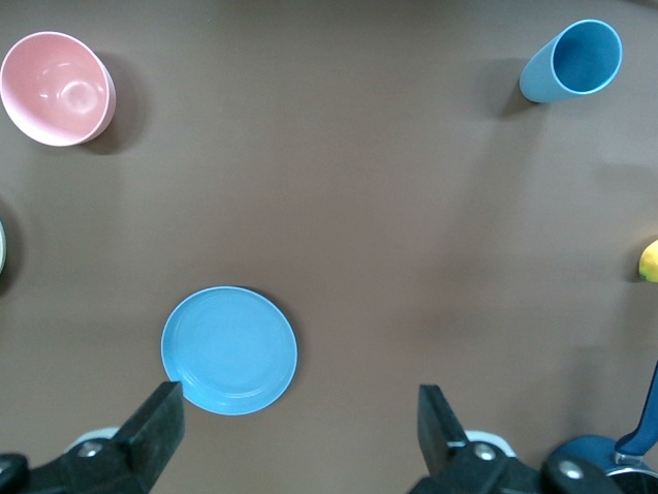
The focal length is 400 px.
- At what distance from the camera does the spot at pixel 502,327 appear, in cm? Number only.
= 59.0
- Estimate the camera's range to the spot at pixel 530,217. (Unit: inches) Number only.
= 22.2
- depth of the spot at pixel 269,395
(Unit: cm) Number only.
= 59.3
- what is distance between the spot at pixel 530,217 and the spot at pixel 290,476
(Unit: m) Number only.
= 0.542
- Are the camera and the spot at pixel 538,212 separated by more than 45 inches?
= No.
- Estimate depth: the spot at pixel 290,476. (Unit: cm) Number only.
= 63.3
